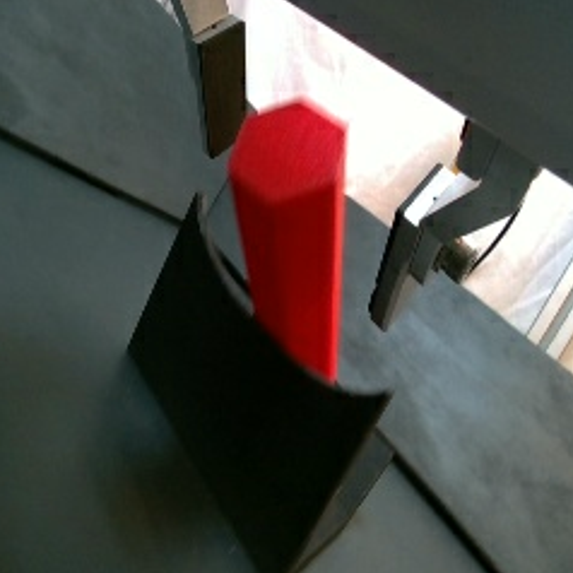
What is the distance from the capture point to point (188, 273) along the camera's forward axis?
186 millimetres

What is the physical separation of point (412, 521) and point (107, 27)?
0.454m

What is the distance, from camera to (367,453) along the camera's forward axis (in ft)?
0.747

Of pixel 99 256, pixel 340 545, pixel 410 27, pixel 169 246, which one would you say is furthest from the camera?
pixel 169 246

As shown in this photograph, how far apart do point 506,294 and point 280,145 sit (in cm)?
51.1

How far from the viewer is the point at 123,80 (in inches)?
15.85

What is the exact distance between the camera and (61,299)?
193 mm

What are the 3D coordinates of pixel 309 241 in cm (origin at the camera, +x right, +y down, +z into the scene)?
(0.7, -1.1, 12.5)

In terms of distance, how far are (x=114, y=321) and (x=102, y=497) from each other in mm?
102

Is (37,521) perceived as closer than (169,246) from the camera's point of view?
Yes

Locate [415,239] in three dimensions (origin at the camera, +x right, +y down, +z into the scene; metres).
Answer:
(0.038, -0.010, 0.113)

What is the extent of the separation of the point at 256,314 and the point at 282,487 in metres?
0.054

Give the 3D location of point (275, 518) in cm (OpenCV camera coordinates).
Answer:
(-0.4, 6.9, 14.9)

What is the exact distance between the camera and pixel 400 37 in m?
0.076

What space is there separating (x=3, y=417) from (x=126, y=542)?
2.07 inches

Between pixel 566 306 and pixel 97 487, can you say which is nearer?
pixel 97 487

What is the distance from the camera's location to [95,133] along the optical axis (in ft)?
1.200

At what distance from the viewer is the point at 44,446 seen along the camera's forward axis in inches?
4.92

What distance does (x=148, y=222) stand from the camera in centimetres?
39.7

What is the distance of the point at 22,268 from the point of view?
0.191 meters

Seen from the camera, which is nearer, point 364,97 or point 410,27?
point 410,27

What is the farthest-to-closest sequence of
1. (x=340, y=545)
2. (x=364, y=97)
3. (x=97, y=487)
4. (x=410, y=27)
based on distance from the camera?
(x=364, y=97) → (x=340, y=545) → (x=97, y=487) → (x=410, y=27)

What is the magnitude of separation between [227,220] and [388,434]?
0.935 feet
